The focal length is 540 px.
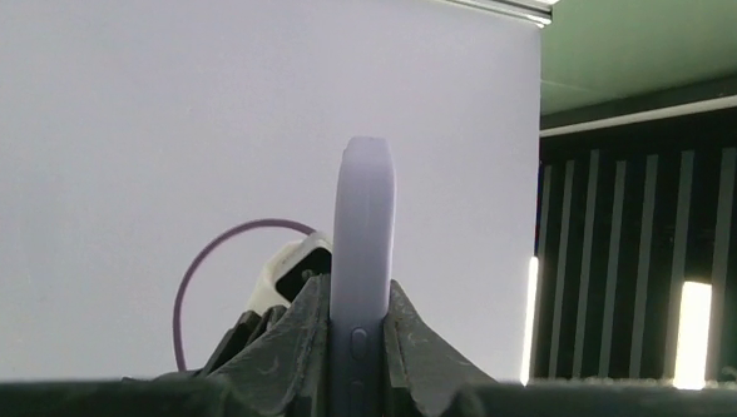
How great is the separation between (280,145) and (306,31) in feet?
0.603

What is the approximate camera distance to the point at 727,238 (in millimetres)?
1830

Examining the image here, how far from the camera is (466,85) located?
94.0 centimetres

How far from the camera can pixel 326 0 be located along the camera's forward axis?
0.854m

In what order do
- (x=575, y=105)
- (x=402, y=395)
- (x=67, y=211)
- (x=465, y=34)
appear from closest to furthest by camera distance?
1. (x=402, y=395)
2. (x=67, y=211)
3. (x=465, y=34)
4. (x=575, y=105)

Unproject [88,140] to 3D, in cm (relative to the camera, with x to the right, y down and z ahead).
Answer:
(-38.4, -9.3, 73.4)

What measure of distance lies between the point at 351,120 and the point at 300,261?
567mm

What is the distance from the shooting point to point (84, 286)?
2.401 ft

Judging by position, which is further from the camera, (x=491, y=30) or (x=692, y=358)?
(x=692, y=358)

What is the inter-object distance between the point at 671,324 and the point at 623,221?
0.452 m

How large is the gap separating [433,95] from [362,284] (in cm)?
84.5

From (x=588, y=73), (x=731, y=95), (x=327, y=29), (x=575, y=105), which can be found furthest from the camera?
(x=575, y=105)

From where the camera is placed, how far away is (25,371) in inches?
27.81

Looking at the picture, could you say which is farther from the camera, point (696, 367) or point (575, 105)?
point (575, 105)

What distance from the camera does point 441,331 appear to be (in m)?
0.920

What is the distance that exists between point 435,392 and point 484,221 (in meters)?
0.900

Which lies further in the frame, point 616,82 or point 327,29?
point 616,82

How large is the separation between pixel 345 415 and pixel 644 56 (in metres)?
1.858

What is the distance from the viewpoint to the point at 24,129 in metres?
0.707

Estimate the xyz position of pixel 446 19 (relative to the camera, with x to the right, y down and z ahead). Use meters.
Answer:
(0.134, -0.324, 0.928)

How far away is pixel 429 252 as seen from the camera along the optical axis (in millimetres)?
914

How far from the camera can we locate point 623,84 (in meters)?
1.920

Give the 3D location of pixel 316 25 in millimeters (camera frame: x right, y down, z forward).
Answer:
(-82, -286, 848)
